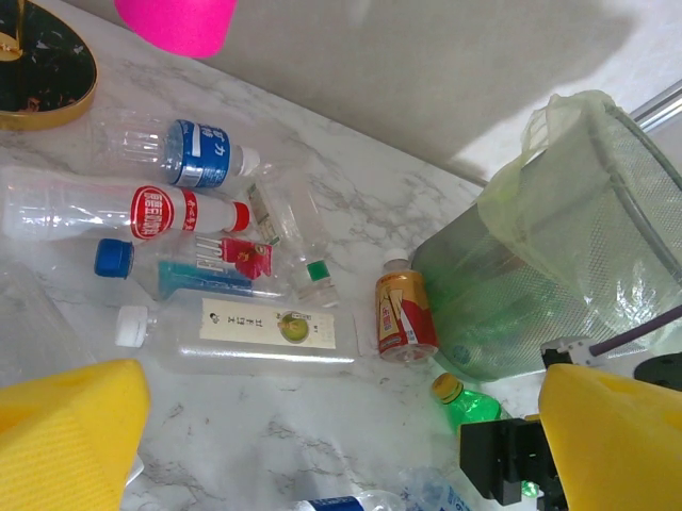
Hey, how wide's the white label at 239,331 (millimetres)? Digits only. 33
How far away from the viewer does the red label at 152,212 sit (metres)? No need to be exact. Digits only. 0.35
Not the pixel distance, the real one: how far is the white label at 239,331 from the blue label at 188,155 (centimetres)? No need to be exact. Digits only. 17
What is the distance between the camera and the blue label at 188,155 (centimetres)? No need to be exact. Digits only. 39
